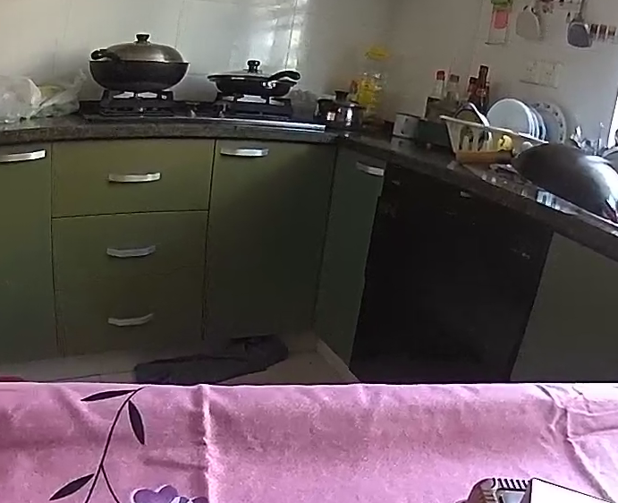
* **depth to the tabletop at x=259, y=476 (m):** 0.30
* **closer to camera (the surface at x=296, y=429 vs the surface at x=166, y=213):** surface at x=296, y=429
* **Euclidean the tabletop at x=259, y=476–the surface at x=588, y=37 (m):** 1.72
* **the surface at x=588, y=37 depth value (m):** 1.50
* **the surface at x=402, y=247 observed depth (m):** 1.47
